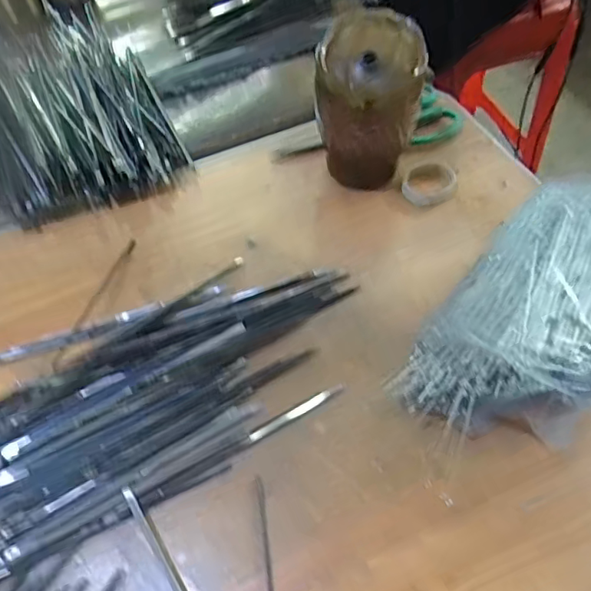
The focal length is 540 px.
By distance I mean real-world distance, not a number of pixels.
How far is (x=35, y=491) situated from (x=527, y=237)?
1.289 feet

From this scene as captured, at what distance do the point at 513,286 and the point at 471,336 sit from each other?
57 mm

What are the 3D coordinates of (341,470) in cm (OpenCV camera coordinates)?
(3.1, 11.6, 34.5)

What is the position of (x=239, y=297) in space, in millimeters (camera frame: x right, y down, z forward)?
(-44, 3, 429)

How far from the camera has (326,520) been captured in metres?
0.327

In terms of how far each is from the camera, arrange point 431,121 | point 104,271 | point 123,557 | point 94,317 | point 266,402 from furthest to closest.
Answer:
point 431,121 > point 104,271 > point 94,317 > point 266,402 > point 123,557

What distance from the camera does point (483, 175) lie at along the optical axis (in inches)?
20.05

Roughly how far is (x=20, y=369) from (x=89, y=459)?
100mm

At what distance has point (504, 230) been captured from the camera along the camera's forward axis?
17.05 inches

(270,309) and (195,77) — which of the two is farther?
(195,77)

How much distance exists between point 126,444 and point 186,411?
0.045 metres

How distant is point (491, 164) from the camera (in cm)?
51.7

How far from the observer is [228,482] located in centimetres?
34.3

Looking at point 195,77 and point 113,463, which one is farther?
point 195,77

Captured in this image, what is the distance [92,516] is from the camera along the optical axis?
0.330 metres

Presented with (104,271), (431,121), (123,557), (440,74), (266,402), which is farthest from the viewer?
(440,74)

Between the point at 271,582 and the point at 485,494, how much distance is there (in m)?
0.145

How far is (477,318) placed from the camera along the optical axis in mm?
374

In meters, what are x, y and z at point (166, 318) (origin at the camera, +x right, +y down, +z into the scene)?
(-0.097, 0.018, 0.409)

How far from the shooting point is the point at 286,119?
1.861 ft

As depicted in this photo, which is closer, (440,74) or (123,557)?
(123,557)

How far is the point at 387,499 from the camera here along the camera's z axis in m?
0.331

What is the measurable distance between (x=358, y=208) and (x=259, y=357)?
17.6 cm
